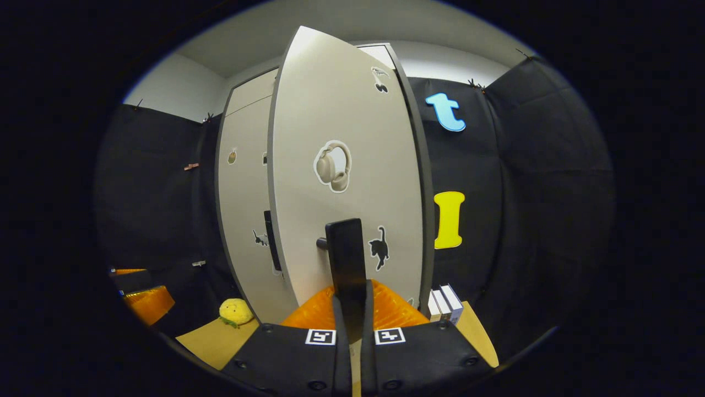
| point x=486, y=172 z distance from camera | 12 inches. |
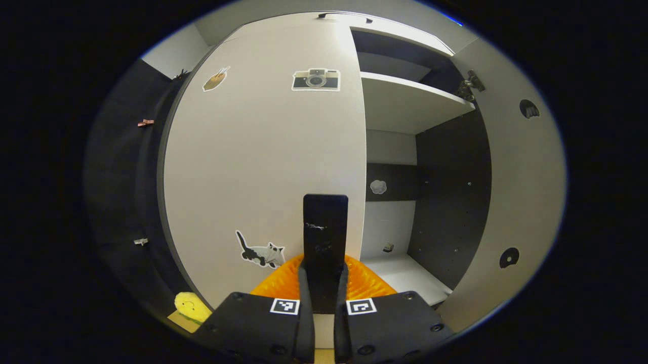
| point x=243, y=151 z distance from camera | 6 inches. |
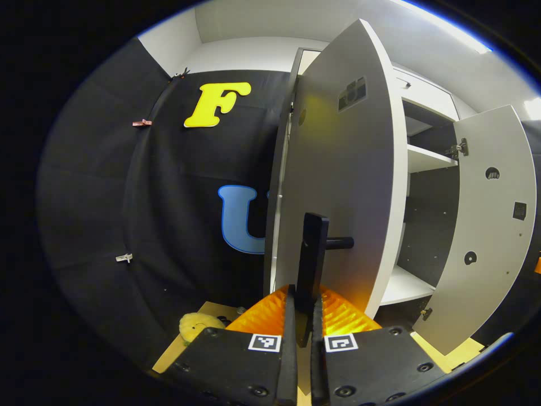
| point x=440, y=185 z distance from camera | 15 inches. |
